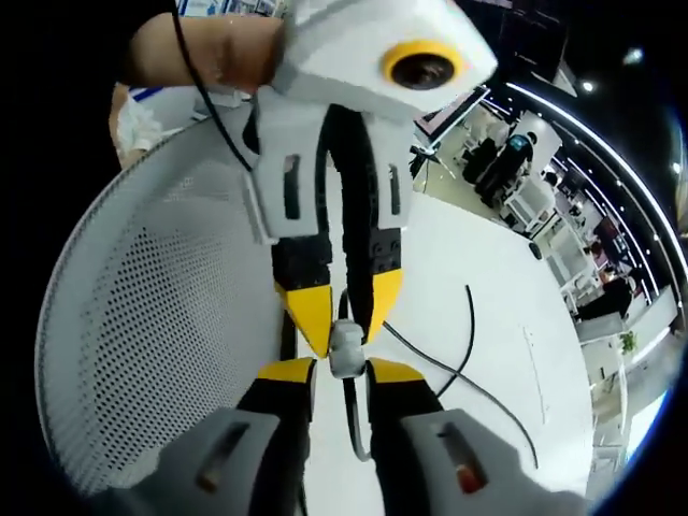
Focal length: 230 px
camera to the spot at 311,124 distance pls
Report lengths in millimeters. about 81 mm
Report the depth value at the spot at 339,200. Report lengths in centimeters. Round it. about 49 cm
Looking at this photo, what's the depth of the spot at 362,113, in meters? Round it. about 0.09 m
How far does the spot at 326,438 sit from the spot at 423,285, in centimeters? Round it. about 31 cm
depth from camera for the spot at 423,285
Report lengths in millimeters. about 413 mm
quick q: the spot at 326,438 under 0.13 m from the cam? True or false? false
